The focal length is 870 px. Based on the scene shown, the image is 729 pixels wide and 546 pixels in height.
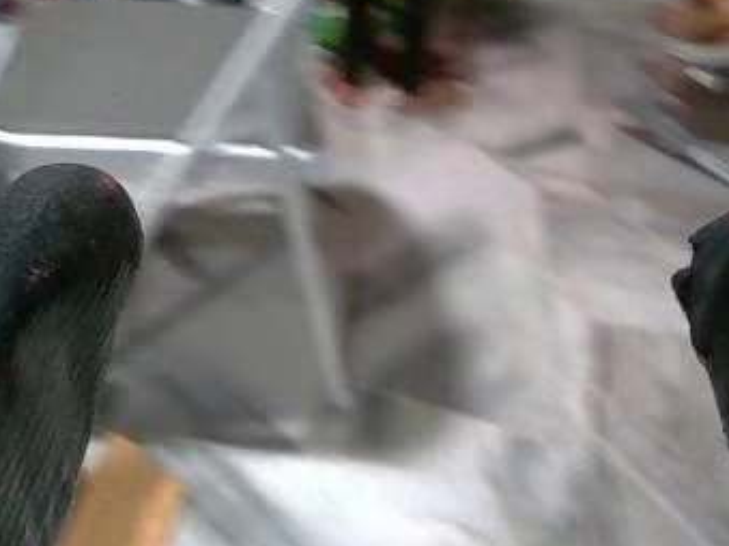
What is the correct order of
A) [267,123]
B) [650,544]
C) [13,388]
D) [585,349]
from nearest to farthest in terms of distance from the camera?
[13,388] < [267,123] < [650,544] < [585,349]

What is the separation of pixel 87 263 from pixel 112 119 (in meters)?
0.831

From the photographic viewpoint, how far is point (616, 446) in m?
1.145

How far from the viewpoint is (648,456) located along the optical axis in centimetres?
113.5

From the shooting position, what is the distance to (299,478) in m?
1.059

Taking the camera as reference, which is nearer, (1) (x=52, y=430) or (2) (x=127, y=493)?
(1) (x=52, y=430)

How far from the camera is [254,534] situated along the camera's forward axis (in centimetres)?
99.7

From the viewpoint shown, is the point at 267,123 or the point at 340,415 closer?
the point at 267,123

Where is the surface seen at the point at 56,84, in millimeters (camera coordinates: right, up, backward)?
(-326, 200, -910)

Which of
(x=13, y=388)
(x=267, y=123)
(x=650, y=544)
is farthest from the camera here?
(x=650, y=544)

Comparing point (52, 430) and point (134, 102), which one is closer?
point (52, 430)

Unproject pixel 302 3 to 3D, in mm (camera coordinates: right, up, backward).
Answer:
(-55, 241, -765)

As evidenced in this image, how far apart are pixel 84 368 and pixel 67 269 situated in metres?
0.011

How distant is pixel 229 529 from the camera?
99.8 cm

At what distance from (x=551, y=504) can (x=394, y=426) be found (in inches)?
8.20

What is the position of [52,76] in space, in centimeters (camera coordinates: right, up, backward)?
(-33.6, 21.2, -92.5)

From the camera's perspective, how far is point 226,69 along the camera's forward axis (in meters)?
0.984

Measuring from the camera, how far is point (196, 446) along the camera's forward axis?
1.079 meters

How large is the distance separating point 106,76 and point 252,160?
20.4cm

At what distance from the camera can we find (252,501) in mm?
1027

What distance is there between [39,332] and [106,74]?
3.055 ft

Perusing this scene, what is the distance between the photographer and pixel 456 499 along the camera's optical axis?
1.058 m

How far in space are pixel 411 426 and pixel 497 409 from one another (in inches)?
4.77
